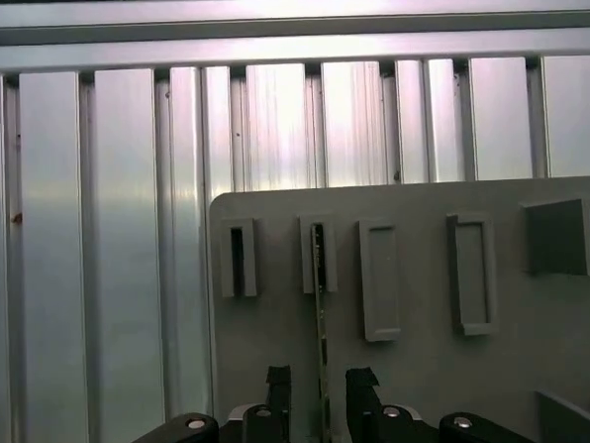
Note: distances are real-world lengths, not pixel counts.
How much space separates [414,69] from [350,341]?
0.147m

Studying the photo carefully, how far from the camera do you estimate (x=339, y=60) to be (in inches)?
8.36

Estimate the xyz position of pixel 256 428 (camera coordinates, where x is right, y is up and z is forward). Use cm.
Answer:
(-1.0, -5.4, 10.0)

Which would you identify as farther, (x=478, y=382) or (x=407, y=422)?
(x=478, y=382)

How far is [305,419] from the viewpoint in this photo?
0.190 m

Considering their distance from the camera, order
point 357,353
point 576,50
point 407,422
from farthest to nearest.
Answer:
point 576,50 > point 357,353 > point 407,422

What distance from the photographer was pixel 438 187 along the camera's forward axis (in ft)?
0.654

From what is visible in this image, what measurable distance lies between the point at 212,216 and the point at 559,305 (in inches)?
7.19

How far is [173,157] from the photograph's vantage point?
0.683 feet

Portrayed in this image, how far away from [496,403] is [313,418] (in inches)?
3.66

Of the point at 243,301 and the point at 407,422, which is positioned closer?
the point at 407,422

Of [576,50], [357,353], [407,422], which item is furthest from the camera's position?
[576,50]

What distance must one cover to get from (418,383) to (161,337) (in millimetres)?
133

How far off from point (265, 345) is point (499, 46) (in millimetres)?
201

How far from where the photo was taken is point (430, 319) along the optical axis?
195 mm

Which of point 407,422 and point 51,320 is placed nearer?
point 407,422

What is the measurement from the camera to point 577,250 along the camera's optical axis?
6.51 inches

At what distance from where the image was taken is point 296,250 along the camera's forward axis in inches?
7.68

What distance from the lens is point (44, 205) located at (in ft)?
0.671

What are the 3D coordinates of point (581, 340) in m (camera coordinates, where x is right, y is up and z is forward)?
(0.147, -0.061, 0.197)

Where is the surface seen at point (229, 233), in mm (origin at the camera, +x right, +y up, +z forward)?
(-29, -5, 176)

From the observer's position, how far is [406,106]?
21.1cm

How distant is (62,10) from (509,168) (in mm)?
252
